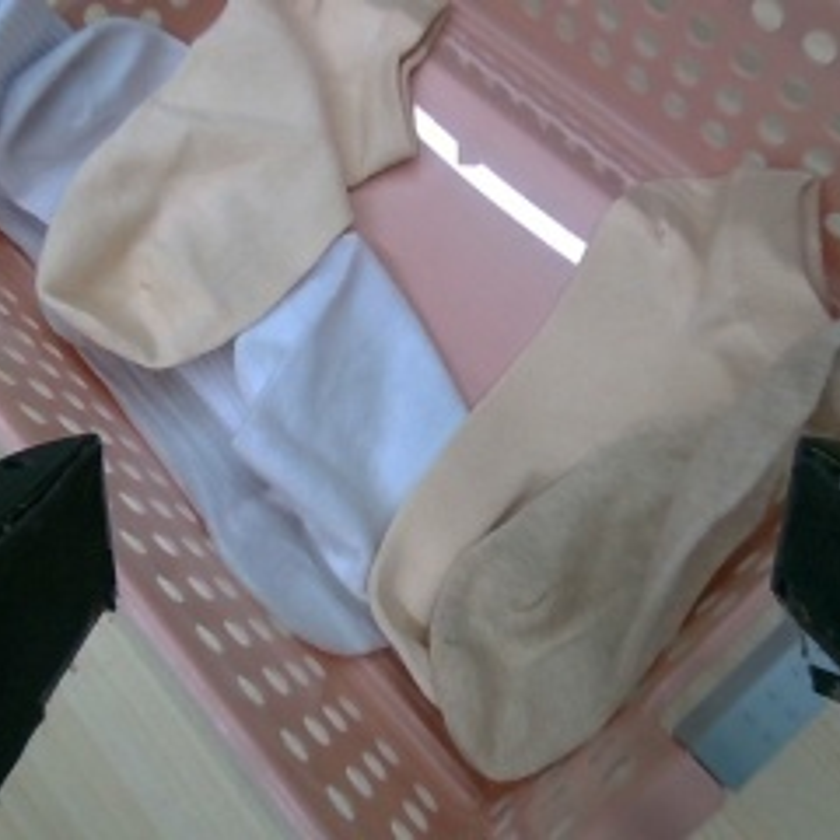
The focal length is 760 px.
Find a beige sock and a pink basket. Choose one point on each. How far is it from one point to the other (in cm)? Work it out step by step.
Beige sock: at (204, 211), depth ≈ 25.0 cm
Pink basket: at (596, 96), depth ≈ 25.3 cm
Gap in the image plane ≈ 13.6 cm
Depth gap = 25.3 − 25.0 = 0.3 cm
Distance = √(gap in the image plane² + depth gap²) = √(13.6² + 0.3²) = 13.6 cm
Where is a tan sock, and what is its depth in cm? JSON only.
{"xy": [565, 600], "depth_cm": 21.0}
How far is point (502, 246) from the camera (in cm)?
25.1
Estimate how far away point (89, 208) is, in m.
0.241
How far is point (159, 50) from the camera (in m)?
0.263
